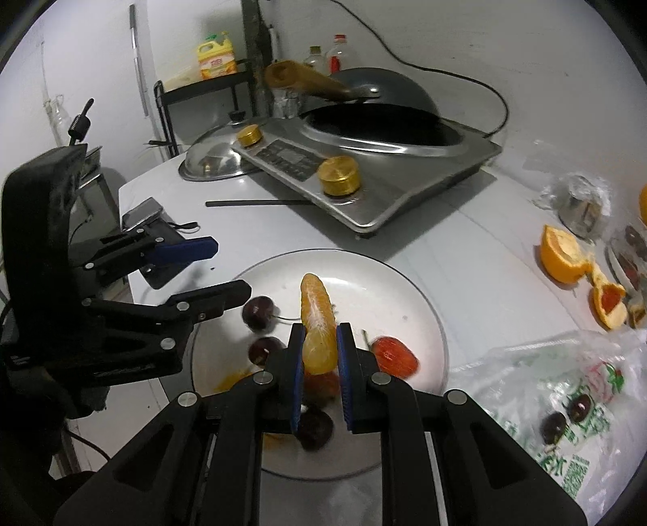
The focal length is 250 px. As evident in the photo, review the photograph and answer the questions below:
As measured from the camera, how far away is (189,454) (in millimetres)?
45

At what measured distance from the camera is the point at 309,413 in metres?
0.135

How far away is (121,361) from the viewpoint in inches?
3.07

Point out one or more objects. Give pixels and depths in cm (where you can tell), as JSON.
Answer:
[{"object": "printed plastic bag", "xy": [566, 388]}, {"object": "peeled orange segment", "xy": [317, 319], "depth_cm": 12.0}]

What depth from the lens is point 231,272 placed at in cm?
25.9

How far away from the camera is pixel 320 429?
4.94 inches

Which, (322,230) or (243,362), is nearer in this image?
(243,362)

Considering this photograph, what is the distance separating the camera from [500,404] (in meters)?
0.141

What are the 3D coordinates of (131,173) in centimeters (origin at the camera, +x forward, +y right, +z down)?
(101.6, -104.1, -50.4)

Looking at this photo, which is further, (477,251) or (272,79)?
(477,251)

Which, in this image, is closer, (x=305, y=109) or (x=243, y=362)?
(x=243, y=362)

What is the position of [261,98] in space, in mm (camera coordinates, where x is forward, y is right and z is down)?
(829, -240, -676)

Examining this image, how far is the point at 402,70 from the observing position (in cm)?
47.3

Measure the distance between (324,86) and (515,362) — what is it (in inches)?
12.95

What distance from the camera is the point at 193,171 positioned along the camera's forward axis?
473 millimetres

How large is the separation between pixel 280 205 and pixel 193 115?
0.928m

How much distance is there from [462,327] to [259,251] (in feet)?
0.754

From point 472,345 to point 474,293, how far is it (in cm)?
6.2
